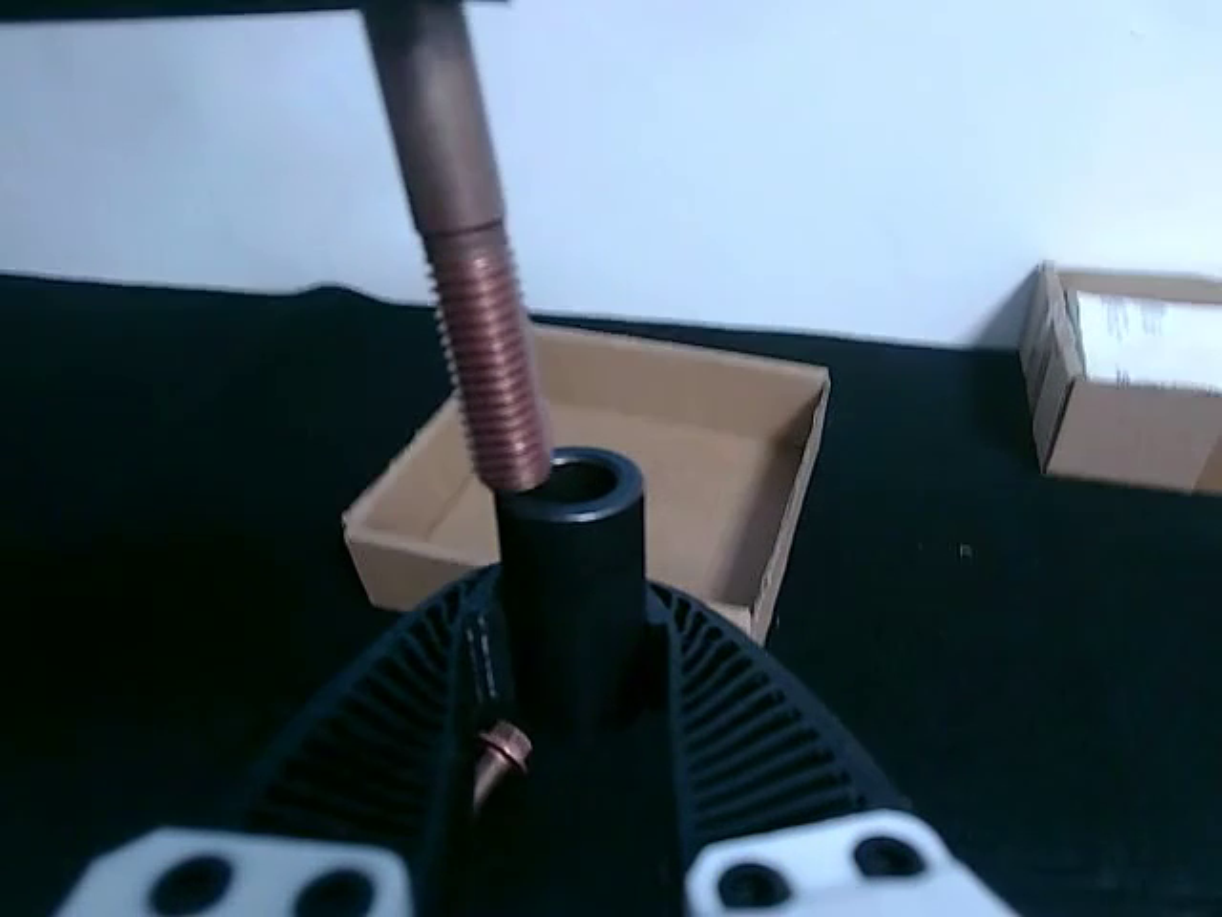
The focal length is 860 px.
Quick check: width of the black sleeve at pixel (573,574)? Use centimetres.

Approximately 1.9cm

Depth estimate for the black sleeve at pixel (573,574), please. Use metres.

Approximately 0.108m

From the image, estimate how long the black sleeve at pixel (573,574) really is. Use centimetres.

Approximately 3.9cm

